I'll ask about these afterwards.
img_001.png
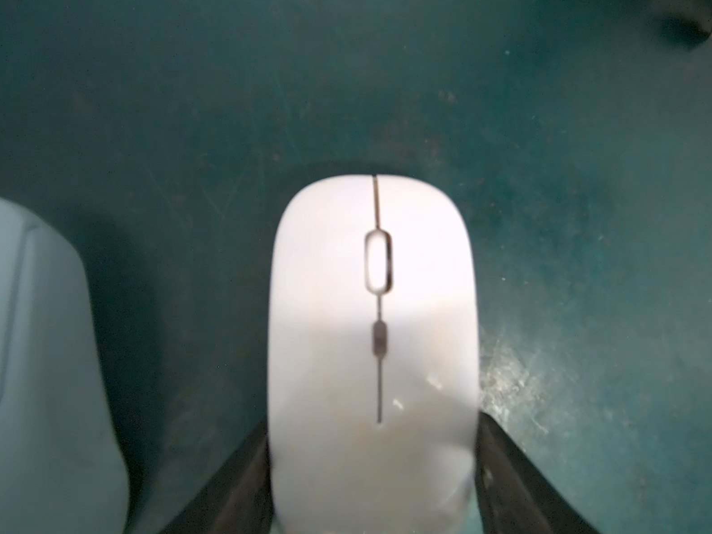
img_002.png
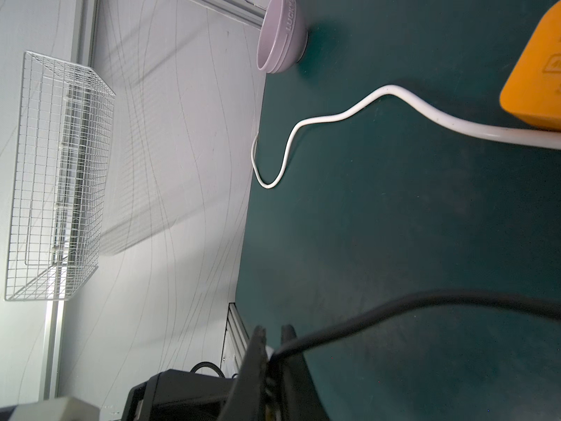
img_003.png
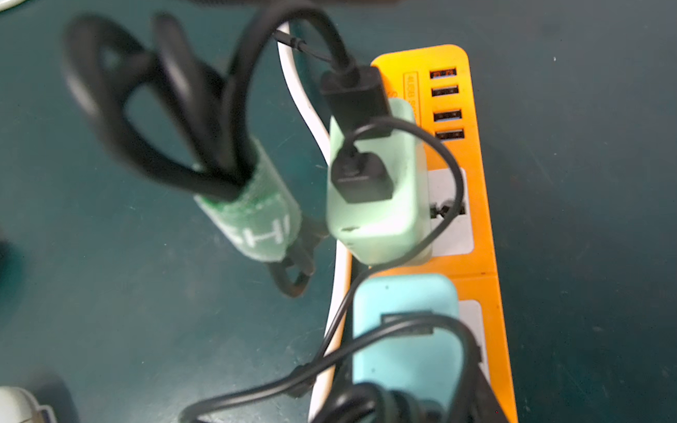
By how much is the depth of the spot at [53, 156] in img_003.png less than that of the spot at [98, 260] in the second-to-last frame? 0.255 m
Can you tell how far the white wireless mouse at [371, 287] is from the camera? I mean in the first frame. 0.075 m
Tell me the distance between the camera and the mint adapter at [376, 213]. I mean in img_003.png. 0.102 m
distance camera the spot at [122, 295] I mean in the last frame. 0.224 m
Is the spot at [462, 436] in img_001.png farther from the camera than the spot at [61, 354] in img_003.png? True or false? false
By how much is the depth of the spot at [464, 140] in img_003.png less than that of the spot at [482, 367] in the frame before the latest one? 0.021 m
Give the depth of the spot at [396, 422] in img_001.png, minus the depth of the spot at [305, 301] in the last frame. -0.113 m
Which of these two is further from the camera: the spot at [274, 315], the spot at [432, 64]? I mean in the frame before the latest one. the spot at [274, 315]
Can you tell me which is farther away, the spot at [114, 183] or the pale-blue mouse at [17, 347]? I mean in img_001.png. the spot at [114, 183]
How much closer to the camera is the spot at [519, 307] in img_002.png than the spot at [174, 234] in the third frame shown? 0.086 m
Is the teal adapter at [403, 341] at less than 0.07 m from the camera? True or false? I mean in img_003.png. false
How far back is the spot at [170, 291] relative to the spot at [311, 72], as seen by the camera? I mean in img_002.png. 0.218 m
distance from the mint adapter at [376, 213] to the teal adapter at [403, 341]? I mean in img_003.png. 0.035 m
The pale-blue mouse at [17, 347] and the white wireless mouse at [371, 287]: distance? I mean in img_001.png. 0.080 m
